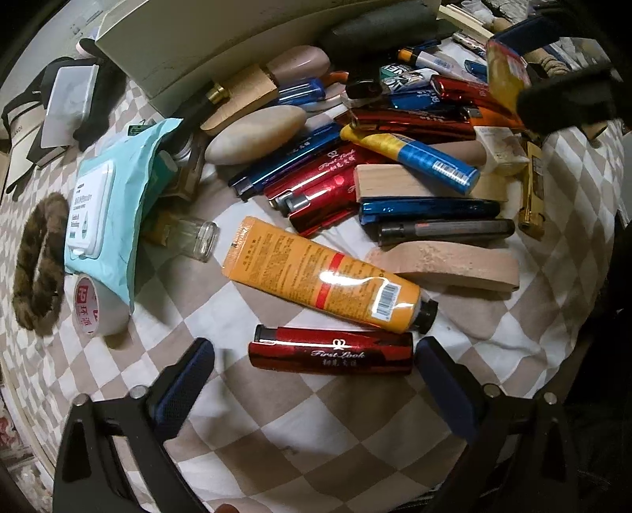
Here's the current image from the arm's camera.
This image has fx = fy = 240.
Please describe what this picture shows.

The picture shows a pile of assorted small items, including tubes, shiny cylindrical containers, wooden pieces and a soft packet, on a checked cloth, with dark gripper jaws visible at the edges.

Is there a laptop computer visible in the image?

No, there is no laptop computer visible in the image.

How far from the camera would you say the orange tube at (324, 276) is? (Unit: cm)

11.2

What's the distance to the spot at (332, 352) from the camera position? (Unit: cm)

10.8

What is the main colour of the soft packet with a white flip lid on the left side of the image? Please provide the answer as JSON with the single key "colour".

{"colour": "light blue"}

